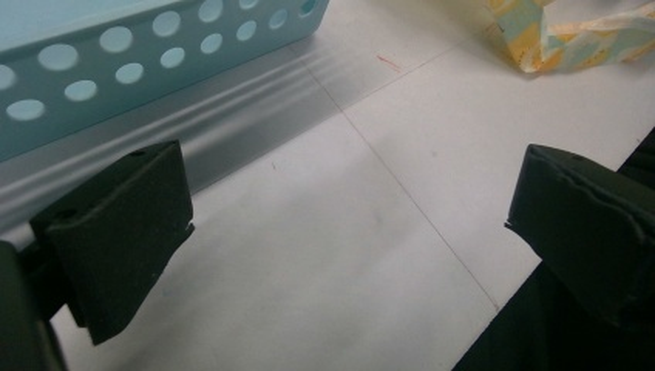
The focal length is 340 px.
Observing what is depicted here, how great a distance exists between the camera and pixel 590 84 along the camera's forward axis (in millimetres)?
212

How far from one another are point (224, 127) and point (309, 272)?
6.7 cm

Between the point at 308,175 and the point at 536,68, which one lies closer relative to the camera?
the point at 308,175

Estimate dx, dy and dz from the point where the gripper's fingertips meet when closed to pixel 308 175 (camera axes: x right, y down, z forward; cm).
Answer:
(-1.3, 0.0, 3.0)

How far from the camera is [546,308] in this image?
0.141 metres

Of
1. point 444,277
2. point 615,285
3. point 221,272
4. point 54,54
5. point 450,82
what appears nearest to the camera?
point 615,285

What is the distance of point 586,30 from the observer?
0.642ft

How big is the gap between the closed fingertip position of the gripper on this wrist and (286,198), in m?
0.034

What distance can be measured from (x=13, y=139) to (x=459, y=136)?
6.92 inches

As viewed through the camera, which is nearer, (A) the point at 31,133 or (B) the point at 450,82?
(A) the point at 31,133

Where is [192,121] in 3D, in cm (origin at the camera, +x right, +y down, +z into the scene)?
(-5.4, -2.6, 13.3)

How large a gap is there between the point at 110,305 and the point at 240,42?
105 millimetres

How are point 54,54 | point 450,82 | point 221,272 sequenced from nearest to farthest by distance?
point 54,54 → point 221,272 → point 450,82

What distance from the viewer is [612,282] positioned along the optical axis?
6.1cm

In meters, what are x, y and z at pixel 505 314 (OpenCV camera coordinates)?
(0.074, 0.053, 0.138)

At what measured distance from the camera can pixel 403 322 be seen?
0.127 m

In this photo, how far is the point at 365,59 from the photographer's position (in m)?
0.169

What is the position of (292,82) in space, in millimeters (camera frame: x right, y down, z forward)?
(-16, -47, 153)

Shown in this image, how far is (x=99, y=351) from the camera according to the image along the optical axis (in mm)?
99

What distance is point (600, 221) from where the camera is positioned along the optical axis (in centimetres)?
6.2

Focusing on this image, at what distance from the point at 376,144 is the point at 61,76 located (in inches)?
4.49

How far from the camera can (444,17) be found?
0.647 feet

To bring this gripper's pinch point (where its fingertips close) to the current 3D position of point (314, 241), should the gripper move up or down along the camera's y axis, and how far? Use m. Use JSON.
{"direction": "down", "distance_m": 0.026}

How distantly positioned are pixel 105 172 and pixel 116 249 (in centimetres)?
1.7

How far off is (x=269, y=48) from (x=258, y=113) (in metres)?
0.032

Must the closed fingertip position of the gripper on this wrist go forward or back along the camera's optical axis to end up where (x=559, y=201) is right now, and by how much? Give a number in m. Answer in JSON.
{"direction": "back", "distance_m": 0.036}

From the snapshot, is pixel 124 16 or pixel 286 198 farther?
pixel 286 198
